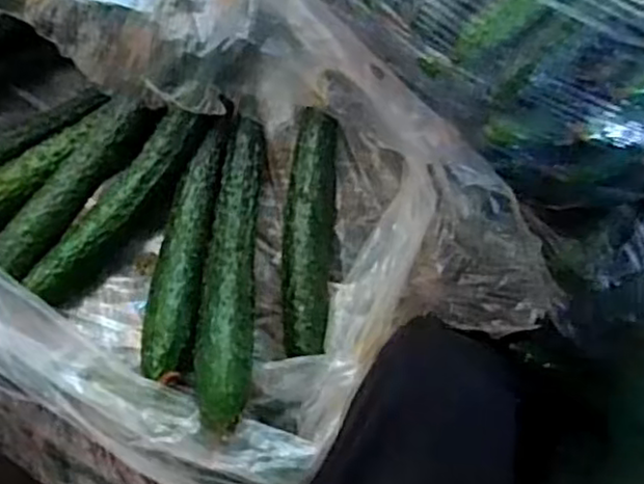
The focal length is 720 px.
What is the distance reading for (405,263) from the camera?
0.580 meters

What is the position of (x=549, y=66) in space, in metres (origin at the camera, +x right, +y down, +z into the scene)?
(0.170, -0.130, 0.551)

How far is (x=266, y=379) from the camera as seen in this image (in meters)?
0.515

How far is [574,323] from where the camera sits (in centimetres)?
70.9

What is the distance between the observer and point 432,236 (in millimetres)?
623

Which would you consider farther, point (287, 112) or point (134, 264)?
point (287, 112)

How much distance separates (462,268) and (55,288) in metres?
0.330

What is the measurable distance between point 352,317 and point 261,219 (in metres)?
0.123

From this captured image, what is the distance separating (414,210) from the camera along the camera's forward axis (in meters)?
0.612

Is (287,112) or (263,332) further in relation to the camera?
(287,112)

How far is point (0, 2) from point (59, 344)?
28.5cm

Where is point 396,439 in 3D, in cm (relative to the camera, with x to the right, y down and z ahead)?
(4.8, 12.9, 46.4)

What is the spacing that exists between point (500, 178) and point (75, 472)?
400 mm

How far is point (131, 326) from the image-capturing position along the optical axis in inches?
21.10

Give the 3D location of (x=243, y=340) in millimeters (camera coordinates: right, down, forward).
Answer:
(-54, 68, 495)

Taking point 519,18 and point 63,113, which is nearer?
point 519,18

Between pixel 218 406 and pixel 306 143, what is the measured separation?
24.8 centimetres

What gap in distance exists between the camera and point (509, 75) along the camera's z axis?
0.562m

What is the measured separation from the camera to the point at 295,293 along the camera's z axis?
56.4cm

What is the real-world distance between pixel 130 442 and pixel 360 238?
0.850ft

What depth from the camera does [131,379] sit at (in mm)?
469
